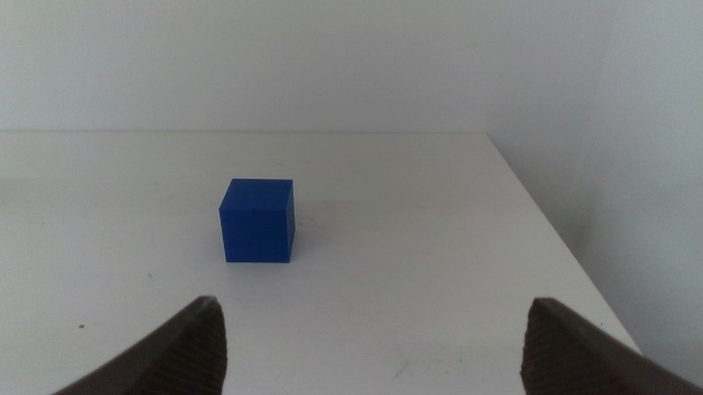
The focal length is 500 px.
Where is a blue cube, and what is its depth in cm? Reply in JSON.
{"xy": [257, 209], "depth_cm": 38.2}
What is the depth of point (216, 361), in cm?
10.9
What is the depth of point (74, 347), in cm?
32.3
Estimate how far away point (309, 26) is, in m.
0.602
